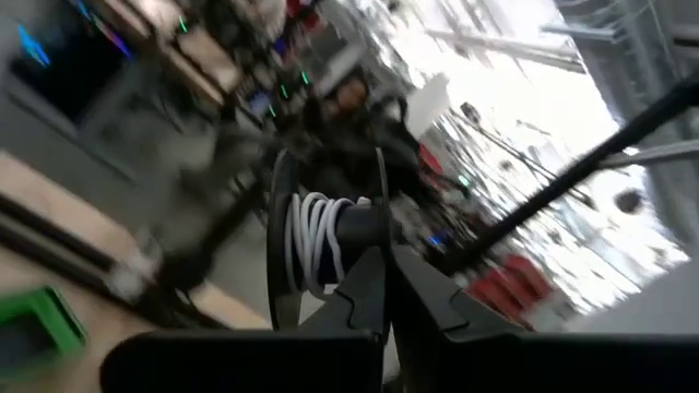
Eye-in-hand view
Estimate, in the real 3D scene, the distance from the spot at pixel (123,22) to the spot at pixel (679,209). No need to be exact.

Roughly 4.18m

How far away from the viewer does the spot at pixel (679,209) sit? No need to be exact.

Roughly 2.96m

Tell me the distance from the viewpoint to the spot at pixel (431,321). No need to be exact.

Roughly 0.06m

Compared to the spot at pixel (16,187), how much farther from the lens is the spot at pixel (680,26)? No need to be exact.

Roughly 1.71m

